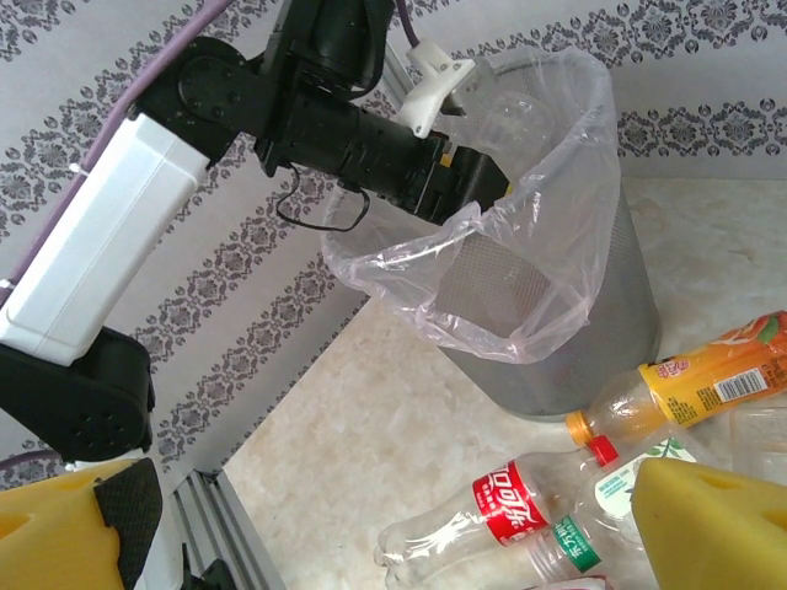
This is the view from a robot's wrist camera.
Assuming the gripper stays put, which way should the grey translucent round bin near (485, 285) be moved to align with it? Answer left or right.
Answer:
left
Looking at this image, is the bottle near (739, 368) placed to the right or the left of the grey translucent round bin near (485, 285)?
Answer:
right
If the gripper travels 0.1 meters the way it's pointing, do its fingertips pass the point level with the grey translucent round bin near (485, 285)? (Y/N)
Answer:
N
